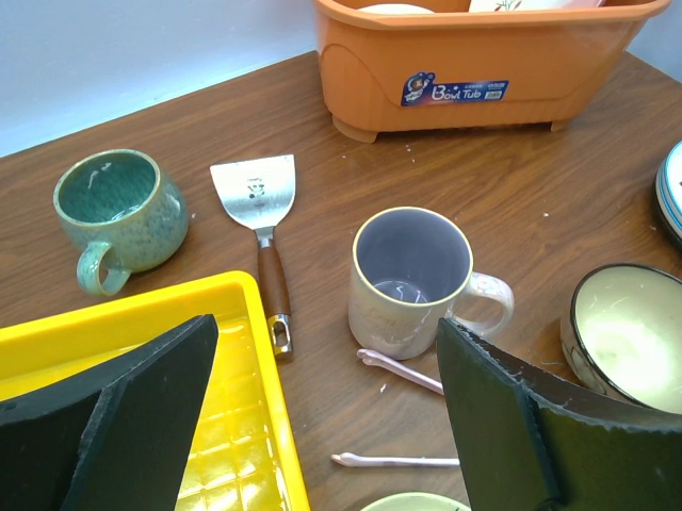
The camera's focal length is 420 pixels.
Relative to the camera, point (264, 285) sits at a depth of 15.3 inches.
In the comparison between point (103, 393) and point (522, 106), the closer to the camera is point (103, 393).
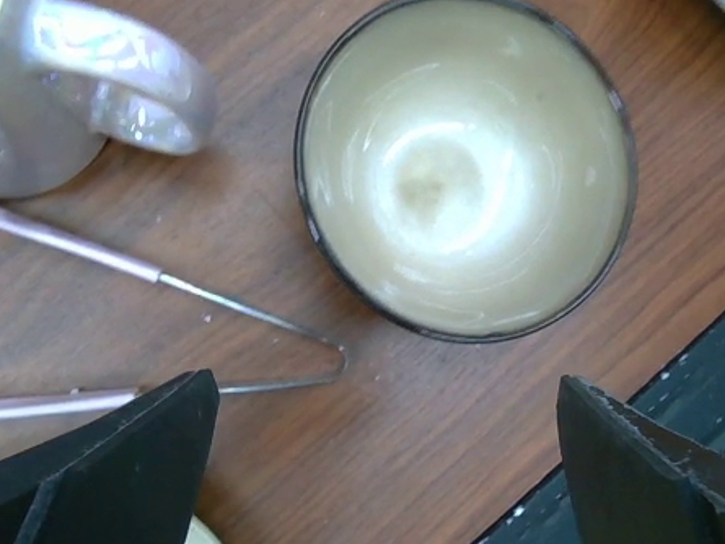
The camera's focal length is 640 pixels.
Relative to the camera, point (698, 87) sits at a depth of 12.4 inches.
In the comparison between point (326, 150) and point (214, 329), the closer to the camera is point (326, 150).
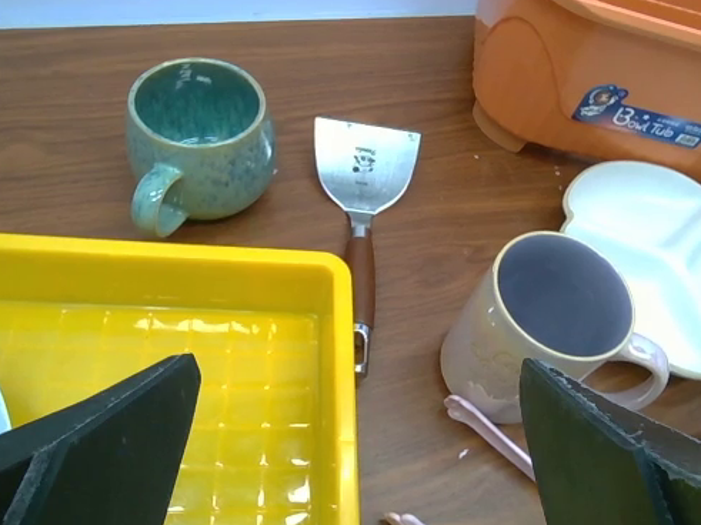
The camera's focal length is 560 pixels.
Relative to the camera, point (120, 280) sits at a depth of 14.4 inches.
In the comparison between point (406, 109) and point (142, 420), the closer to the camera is point (142, 420).
